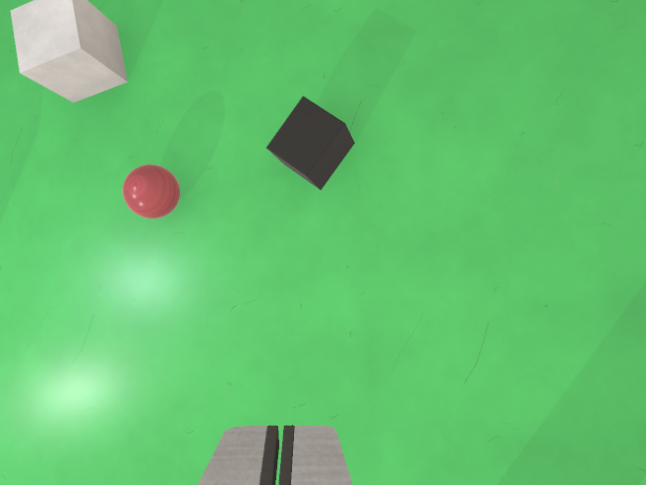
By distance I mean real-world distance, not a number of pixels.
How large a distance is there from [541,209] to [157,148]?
1.015ft

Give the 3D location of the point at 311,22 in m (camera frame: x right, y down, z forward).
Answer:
(-0.010, -0.180, 0.375)

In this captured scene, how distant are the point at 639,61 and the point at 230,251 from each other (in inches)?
12.86

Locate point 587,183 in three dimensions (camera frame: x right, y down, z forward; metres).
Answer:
(0.183, -0.041, 0.313)

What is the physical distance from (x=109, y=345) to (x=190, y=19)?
0.288 m

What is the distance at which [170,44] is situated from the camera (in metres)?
0.403

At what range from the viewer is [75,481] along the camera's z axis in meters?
0.374

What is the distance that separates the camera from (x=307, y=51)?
373 mm

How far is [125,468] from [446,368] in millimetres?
266

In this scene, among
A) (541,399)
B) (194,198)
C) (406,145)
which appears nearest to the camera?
(541,399)

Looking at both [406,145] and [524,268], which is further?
[406,145]

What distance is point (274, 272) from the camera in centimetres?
35.6

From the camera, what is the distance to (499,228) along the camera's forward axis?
32.3 centimetres

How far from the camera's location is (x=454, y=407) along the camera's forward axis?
31.5 centimetres

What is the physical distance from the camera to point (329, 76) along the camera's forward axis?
0.366m

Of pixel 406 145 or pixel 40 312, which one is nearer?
pixel 406 145

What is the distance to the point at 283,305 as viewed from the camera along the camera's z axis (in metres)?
0.352

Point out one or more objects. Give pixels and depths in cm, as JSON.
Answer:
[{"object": "block", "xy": [312, 143], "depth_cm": 31.5}, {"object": "ball", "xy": [151, 191], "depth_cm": 34.5}]
